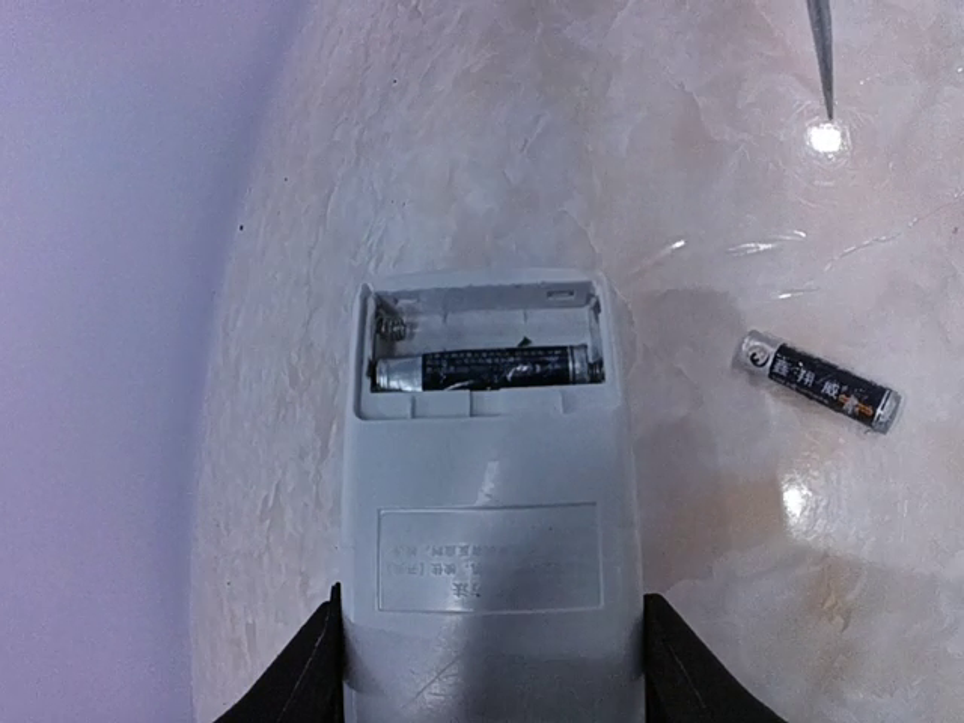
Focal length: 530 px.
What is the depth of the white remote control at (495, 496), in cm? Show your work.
Physical size ≈ 5.2 cm
Edges: (343, 499), (636, 495)
Apparent size = √((636 − 343)² + (499 − 495)²) = 293 px
Depth = focal length × physical size / apparent size = 530 × 5.2 / 293 = 9.4 cm
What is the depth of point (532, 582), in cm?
8.4
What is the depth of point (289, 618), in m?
0.294
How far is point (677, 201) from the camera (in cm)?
14.8
